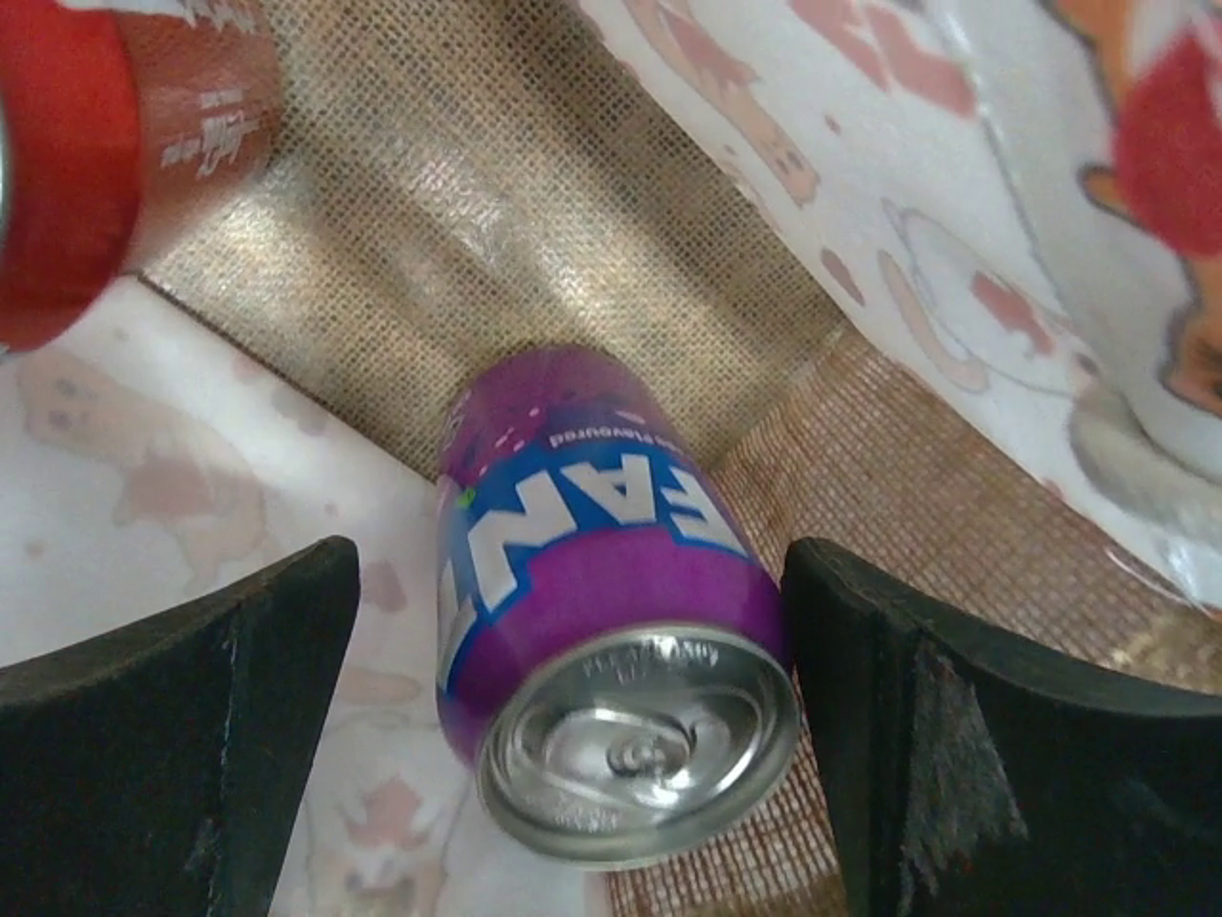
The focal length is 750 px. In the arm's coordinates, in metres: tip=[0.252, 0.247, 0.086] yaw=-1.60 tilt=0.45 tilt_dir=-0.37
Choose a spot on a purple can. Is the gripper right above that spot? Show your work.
Purple can: pixel (617, 702)
Spot straight below the gripper: (571, 550)
Error right in the picture ≈ 0.001 m
Error up in the picture ≈ 0.000 m
Picture right, in the arm's axes = (cos(yaw), sin(yaw)) = (cos(-1.60), sin(-1.60)) = (-0.029, -1.000)
Picture up, in the arm's axes = (-sin(yaw), cos(yaw)) = (1.000, -0.029)
Move = error right × picture right + error up × picture up = 0.001 × (-0.029, -1.000) + 0.000 × (1.000, -0.029) = (0.000, -0.001) m
New position = tip + move = (0.252, 0.247) + (0.000, -0.001) = (0.252, 0.246) m
Distance to move = √(0.000² + (-0.001)²) = 0.001 m
Lined up (within 0.02 m)? 0.001 < 0.02, so yes
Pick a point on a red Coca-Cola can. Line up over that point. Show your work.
Red Coca-Cola can: pixel (138, 104)
Spot straight below the gripper: (571, 550)
Error right in the picture ≈ -0.051 m
Error up in the picture ≈ 0.080 m
Picture right, in the arm's axes = (cos(yaw), sin(yaw)) = (cos(-1.60), sin(-1.60)) = (-0.029, -1.000)
Picture up, in the arm's axes = (-sin(yaw), cos(yaw)) = (1.000, -0.029)
Move = error right × picture right + error up × picture up = -0.051 × (-0.029, -1.000) + 0.080 × (1.000, -0.029) = (0.081, 0.049) m
New position = tip + move = (0.252, 0.247) + (0.081, 0.049) = (0.333, 0.296) m
Distance to move = √(0.081² + 0.049²) = 0.095 m
Lined up before the move (within 0.02 m)? 0.095 ≥ 0.02, so no
